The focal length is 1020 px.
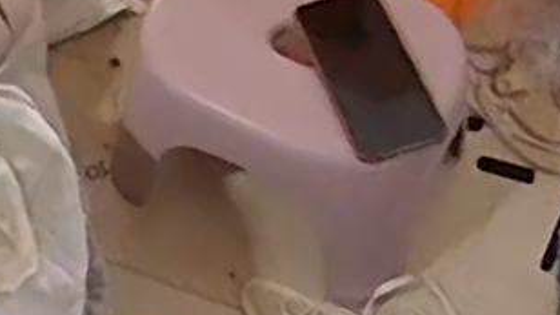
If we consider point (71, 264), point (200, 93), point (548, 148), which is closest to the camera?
point (71, 264)

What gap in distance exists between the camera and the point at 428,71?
850 millimetres

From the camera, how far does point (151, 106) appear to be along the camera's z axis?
873mm

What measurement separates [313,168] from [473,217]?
0.805ft

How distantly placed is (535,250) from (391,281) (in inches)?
5.95

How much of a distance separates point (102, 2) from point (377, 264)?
0.407 meters

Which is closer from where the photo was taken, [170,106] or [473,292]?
[170,106]

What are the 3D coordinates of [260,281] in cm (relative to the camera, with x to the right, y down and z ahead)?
(-1.8, 11.3, 93.6)

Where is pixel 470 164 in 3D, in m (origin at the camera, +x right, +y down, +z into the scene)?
(0.194, 0.007, 1.056)

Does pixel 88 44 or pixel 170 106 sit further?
pixel 88 44

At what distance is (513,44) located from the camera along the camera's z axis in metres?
1.118

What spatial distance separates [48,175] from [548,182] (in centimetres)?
51.9

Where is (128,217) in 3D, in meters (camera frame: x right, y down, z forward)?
(-0.149, 0.059, 0.998)

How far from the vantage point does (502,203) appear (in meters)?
1.039

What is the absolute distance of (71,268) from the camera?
764mm

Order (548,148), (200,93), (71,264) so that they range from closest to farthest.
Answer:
(71,264) < (200,93) < (548,148)

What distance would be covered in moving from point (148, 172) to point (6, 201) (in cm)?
22.0

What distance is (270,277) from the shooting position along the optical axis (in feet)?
3.107

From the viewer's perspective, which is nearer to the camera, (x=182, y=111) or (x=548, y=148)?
(x=182, y=111)

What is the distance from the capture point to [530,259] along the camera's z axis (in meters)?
0.998

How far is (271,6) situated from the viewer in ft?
2.935

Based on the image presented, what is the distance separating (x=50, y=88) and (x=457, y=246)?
0.442m

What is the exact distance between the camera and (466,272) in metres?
0.981
